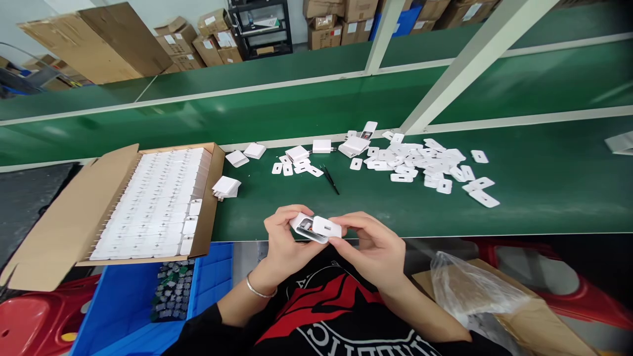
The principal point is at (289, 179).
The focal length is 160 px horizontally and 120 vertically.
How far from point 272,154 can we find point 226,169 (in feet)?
0.516

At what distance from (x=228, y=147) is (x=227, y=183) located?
0.216m

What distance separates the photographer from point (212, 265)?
0.845m

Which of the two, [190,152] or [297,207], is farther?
[190,152]

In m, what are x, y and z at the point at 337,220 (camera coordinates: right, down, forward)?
(0.063, 0.071, 0.205)

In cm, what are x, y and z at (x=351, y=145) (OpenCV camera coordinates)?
(16.0, -11.2, 40.2)

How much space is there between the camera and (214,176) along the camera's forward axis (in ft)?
1.415

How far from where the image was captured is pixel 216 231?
391mm

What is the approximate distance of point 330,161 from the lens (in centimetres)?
45.0

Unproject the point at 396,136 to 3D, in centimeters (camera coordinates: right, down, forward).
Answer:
(31.0, -16.3, 45.4)

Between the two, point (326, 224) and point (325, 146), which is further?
point (325, 146)

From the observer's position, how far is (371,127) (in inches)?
17.06

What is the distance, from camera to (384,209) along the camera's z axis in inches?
14.27

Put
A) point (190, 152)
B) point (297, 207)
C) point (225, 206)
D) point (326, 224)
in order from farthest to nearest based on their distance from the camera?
point (190, 152), point (225, 206), point (297, 207), point (326, 224)

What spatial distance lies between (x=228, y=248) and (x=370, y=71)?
4.693 feet

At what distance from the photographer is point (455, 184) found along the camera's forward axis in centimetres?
37.1

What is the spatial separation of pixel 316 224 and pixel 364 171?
0.299 m

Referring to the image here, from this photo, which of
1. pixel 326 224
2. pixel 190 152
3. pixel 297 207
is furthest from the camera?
pixel 190 152

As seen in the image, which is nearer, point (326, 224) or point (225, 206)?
point (326, 224)

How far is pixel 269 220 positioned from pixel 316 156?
317mm

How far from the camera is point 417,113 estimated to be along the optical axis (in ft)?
1.287

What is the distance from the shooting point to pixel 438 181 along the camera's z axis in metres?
0.375

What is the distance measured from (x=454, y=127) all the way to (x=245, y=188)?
25.42 inches
